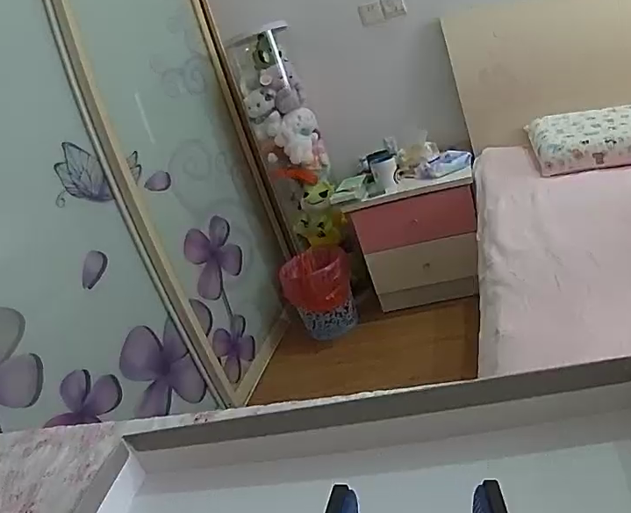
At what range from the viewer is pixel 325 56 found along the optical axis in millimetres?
2080

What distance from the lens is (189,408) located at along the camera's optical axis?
159.2 centimetres

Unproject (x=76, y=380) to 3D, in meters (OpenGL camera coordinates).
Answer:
(-0.598, -0.274, -1.222)

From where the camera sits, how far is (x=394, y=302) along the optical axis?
79.40 inches

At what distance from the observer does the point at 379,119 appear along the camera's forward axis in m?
2.120

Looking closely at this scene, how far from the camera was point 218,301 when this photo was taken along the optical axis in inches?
72.26

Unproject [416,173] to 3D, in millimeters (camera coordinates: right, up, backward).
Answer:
(353, 304, -1922)

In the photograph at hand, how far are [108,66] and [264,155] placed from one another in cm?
76.3

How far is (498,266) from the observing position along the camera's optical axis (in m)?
1.123

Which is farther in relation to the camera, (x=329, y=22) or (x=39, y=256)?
(x=329, y=22)

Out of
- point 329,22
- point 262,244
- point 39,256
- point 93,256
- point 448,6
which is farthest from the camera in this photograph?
point 262,244

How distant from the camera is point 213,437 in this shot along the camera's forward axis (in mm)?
316

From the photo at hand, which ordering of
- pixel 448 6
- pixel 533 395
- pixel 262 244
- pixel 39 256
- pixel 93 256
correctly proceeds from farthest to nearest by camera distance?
pixel 262 244
pixel 448 6
pixel 93 256
pixel 39 256
pixel 533 395

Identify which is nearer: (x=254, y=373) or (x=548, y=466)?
(x=548, y=466)

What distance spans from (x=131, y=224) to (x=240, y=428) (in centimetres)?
134.4

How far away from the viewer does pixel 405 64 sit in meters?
2.011

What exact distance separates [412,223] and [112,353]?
1.081 m

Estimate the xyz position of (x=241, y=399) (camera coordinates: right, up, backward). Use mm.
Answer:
(-261, -478, -1810)

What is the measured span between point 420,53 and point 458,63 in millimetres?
167

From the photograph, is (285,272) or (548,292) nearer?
(548,292)

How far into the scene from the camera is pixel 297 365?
1.935 metres

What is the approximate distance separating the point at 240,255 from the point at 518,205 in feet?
3.496

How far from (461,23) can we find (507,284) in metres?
1.237
